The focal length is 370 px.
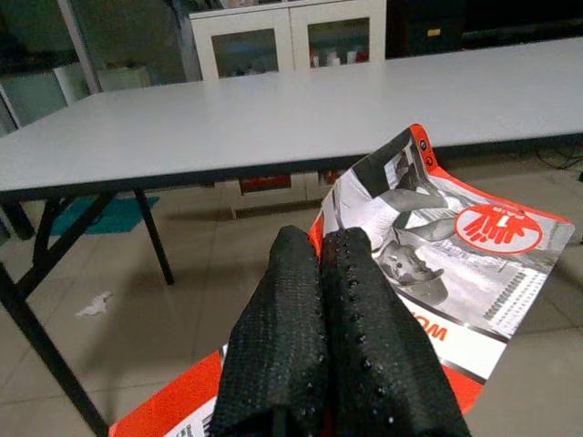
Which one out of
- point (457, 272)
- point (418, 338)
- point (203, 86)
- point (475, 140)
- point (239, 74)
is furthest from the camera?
point (239, 74)

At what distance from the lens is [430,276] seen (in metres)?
0.118

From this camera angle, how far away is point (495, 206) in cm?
13.7

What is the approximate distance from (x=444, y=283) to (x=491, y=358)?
25 mm

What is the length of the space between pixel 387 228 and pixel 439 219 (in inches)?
0.81

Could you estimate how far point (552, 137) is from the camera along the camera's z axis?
468mm

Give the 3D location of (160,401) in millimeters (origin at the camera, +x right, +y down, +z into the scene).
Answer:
(-33, 48, 94)

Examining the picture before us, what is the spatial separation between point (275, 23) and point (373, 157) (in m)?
1.329

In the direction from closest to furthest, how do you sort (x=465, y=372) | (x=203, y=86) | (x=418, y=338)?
(x=418, y=338), (x=465, y=372), (x=203, y=86)

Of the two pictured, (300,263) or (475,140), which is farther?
(475,140)

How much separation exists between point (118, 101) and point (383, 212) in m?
0.902

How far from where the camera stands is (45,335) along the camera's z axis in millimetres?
733

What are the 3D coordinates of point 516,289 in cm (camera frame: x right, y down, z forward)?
(6.9, 2.3, 11.3)

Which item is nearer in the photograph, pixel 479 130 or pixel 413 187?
pixel 413 187

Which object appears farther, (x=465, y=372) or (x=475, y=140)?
(x=475, y=140)

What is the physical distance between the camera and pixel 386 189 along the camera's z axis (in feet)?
0.448

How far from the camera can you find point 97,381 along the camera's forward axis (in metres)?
0.982

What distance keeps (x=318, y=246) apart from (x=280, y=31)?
1.371 m

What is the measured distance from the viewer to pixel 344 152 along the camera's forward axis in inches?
18.89

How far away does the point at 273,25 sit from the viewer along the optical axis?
1.293 metres

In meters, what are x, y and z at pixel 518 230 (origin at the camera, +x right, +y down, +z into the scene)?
(0.080, 0.006, 0.128)

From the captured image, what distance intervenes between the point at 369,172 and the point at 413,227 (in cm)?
2.5

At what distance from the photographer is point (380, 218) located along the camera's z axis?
0.429 ft
